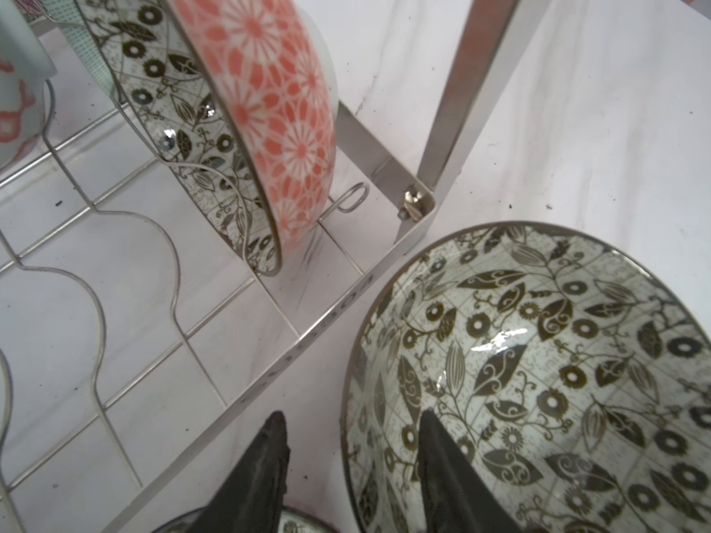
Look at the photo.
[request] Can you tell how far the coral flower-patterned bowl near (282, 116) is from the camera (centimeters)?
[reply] 7 cm
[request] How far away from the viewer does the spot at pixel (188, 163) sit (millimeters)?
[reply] 149 mm
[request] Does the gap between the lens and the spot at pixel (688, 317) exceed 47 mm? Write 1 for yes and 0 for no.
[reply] 1
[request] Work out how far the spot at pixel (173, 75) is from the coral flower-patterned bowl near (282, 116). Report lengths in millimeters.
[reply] 103 mm
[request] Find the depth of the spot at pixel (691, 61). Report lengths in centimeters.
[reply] 22 cm
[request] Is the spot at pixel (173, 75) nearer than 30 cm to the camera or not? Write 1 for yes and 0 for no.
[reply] 1
